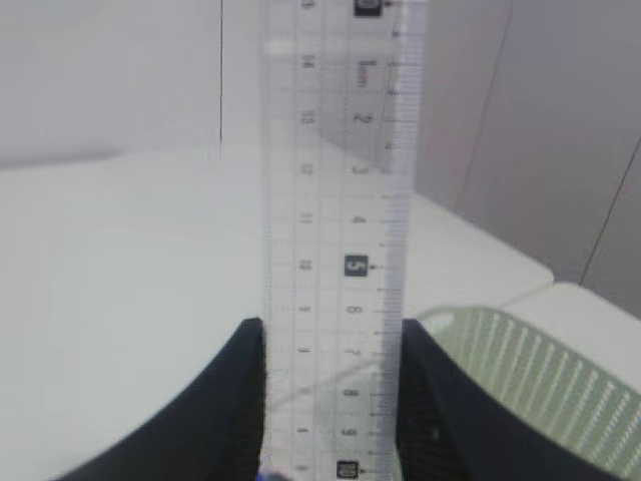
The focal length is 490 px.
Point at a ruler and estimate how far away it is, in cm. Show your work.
Pixel: (336, 200)
Edge pixels: (265, 236), (406, 242)
Apparent span = √((406 − 265)² + (242 − 236)²) = 141 px
Physical span ≈ 3.0 cm
Distance from the camera = focal length × physical span ÷ apparent span = 490 × 3.0 ÷ 141 = 10.4 cm
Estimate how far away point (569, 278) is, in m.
1.15
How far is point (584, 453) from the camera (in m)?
0.37
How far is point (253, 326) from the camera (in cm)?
11.3
